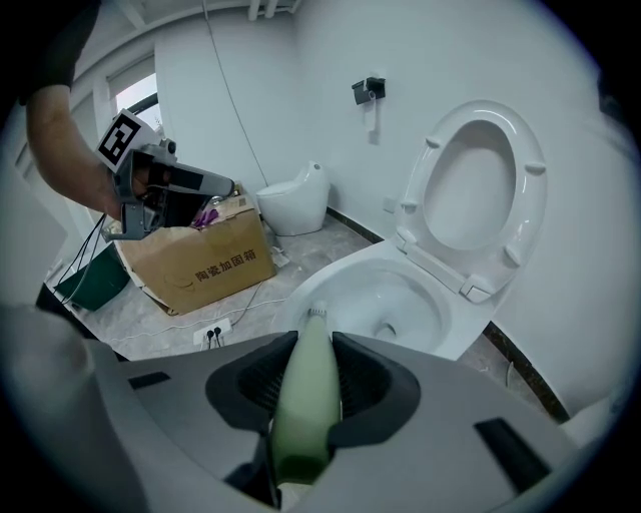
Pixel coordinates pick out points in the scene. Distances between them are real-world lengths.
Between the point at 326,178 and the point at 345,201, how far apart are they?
30.4cm

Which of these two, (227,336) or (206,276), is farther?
(206,276)

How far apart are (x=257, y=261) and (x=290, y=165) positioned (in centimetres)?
132.9

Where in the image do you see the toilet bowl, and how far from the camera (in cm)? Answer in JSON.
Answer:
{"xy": [401, 285], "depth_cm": 45.5}

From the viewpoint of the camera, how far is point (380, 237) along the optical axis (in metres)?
1.084

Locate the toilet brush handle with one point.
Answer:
(306, 395)

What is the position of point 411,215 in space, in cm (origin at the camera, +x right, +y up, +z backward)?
(27.5, 12.9, -39.4)

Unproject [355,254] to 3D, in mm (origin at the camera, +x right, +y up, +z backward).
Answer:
(113, 14, -446)

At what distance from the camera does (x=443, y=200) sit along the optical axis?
0.327m

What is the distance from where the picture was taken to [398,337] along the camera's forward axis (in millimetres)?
444

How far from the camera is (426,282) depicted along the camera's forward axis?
1.170 ft

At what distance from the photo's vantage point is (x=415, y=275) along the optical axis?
0.385 metres

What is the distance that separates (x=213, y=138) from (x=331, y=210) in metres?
1.524

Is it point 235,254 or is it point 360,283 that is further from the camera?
point 235,254

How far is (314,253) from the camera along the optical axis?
3.787 feet

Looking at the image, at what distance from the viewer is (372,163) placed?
892mm

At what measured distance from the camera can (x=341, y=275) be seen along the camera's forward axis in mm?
404

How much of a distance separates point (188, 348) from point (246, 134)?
1.924m

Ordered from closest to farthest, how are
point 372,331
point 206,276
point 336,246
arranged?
1. point 372,331
2. point 206,276
3. point 336,246
